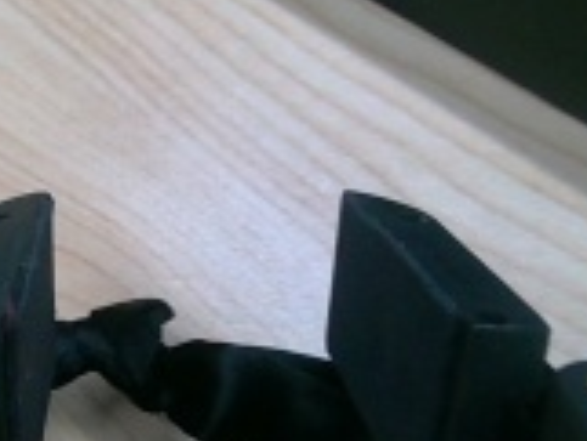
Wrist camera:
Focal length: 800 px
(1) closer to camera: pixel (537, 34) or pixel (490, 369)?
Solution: pixel (490, 369)
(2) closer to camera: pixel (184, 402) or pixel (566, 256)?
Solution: pixel (184, 402)
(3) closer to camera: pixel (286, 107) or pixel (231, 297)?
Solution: pixel (231, 297)
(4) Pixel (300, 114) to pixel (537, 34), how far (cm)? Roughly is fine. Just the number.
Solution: 5
